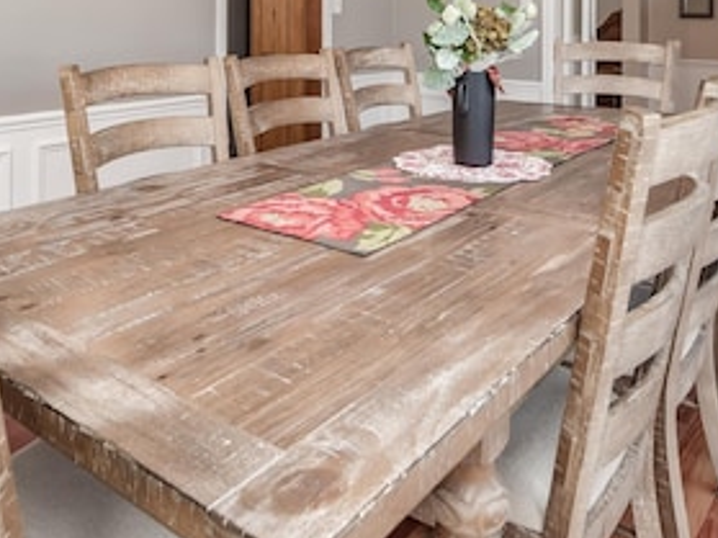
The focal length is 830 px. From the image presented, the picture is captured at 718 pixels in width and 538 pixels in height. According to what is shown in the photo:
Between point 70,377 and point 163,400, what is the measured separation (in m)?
0.13

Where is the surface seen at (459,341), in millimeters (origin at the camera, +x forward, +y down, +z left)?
(1032, 87, -120)

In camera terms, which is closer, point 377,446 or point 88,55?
point 377,446

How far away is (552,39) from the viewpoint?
4608 mm

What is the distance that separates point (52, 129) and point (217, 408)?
8.90ft

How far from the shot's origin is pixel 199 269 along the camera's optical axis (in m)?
1.28

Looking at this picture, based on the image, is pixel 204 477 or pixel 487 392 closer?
pixel 204 477

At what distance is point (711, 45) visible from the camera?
270 inches

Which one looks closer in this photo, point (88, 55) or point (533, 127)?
point (533, 127)

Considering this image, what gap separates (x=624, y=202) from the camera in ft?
3.30

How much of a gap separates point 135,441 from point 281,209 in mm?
889

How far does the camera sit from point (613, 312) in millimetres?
1053

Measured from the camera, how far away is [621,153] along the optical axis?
1.00 m

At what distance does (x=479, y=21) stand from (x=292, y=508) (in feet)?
4.92

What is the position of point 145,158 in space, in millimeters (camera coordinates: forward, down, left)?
(3711, -508, 983)

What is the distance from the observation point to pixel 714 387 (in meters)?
1.97

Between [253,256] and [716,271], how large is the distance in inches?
35.4

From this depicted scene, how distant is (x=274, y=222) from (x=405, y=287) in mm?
408

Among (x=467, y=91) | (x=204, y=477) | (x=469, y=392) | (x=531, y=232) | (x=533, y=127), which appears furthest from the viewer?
(x=533, y=127)

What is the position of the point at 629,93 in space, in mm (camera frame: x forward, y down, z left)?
(3252, -679, -1031)

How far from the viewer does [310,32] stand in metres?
4.67

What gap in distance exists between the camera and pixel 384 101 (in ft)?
9.57

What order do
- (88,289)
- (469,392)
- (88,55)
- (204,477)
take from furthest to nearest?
(88,55)
(88,289)
(469,392)
(204,477)
